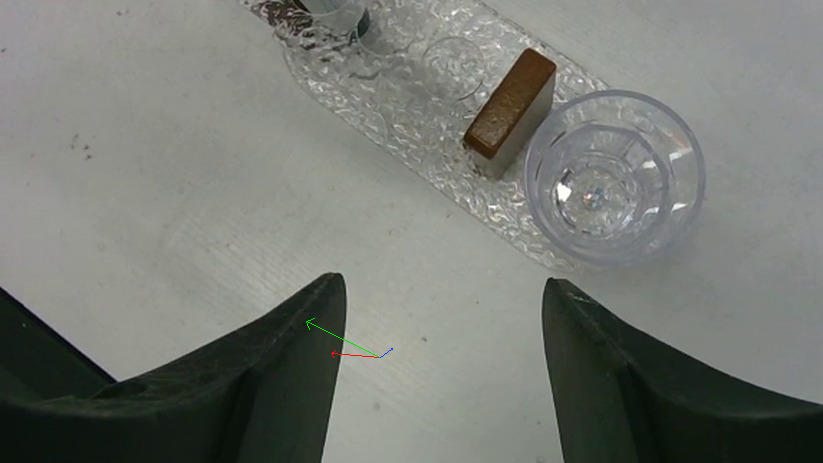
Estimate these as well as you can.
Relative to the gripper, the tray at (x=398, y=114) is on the left.
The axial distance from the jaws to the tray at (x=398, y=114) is 212 mm.
